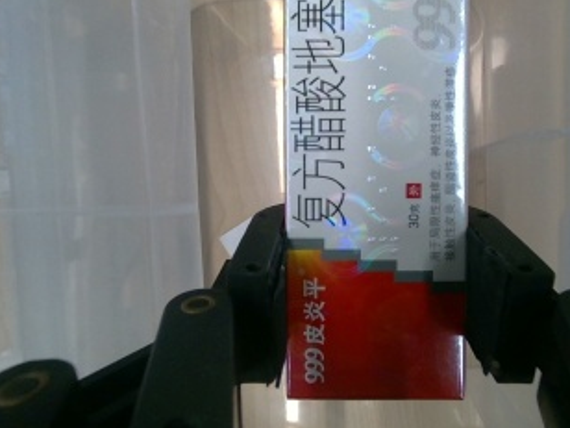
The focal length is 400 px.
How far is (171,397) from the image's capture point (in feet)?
0.161

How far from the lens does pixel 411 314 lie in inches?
3.10

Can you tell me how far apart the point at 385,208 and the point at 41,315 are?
265mm

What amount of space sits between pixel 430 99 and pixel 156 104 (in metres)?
0.202

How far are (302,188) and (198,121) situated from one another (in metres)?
0.175

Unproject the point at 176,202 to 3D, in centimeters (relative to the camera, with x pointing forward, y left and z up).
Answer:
(24.5, 6.3, 0.7)

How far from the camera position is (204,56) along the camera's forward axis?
23.6cm

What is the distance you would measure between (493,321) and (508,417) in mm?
197

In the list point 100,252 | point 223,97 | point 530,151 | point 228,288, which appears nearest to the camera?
point 228,288

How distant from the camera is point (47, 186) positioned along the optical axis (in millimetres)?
262

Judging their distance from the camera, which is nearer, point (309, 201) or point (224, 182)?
point (309, 201)

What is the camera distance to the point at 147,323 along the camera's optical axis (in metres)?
0.255

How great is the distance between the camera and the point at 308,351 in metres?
0.082

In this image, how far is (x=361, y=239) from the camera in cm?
7.9

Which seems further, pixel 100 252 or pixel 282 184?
pixel 100 252

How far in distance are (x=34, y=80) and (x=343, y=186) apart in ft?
0.836

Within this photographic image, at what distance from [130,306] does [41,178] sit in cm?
9.6

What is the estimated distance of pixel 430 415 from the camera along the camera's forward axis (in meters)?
0.224

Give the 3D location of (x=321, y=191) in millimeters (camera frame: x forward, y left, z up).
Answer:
(79, -7, 4)

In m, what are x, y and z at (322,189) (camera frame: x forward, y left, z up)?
(0.079, -0.008, 0.005)

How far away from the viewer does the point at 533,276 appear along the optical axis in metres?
0.062

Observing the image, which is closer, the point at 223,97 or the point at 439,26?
the point at 439,26

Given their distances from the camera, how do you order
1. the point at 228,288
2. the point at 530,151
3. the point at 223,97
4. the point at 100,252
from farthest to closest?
the point at 100,252, the point at 223,97, the point at 530,151, the point at 228,288
